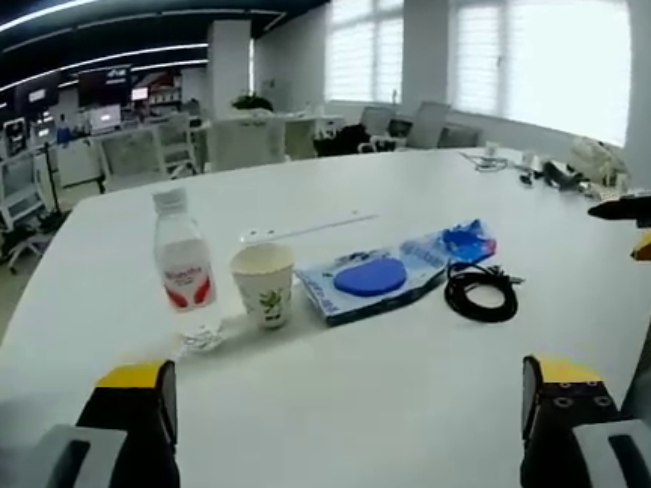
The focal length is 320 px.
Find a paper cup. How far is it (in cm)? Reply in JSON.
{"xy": [272, 301], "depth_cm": 33.5}
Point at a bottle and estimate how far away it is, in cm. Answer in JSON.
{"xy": [181, 255], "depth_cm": 26.5}
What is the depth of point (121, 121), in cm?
263.4
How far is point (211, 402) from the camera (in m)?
0.249
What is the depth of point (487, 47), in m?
2.252
